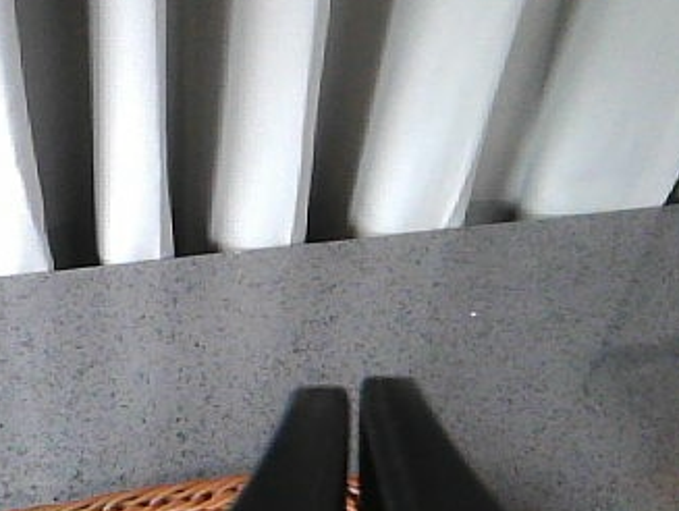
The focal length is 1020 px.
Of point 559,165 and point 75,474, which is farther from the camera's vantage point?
point 559,165

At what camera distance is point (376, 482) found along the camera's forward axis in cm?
9.3

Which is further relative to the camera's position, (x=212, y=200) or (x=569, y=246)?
(x=569, y=246)

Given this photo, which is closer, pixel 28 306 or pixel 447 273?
pixel 28 306

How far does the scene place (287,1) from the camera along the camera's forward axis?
572mm

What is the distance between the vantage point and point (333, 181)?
73.7 centimetres

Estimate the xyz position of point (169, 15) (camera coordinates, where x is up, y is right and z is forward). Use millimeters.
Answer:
(138, -98, 584)

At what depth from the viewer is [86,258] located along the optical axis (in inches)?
28.55

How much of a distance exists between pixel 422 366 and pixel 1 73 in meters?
0.320

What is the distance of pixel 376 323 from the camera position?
27.68 inches

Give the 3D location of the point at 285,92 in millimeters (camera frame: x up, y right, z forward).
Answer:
(101, -33, 624)

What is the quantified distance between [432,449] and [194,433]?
546 millimetres

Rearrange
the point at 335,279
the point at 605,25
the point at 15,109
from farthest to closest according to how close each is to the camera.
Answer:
1. the point at 335,279
2. the point at 605,25
3. the point at 15,109

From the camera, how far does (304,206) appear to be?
0.714 meters

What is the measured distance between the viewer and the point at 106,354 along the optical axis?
656 mm

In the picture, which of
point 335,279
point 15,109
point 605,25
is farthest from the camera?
point 335,279

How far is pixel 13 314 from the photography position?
0.667 metres

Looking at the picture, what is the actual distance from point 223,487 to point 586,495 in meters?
0.233

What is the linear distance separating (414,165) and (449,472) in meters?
0.628

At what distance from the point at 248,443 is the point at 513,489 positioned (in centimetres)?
16.3

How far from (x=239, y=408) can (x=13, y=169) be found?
0.200 meters

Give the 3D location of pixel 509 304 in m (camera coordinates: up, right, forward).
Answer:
(-0.035, 0.122, 0.727)

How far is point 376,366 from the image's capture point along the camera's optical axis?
26.64 inches
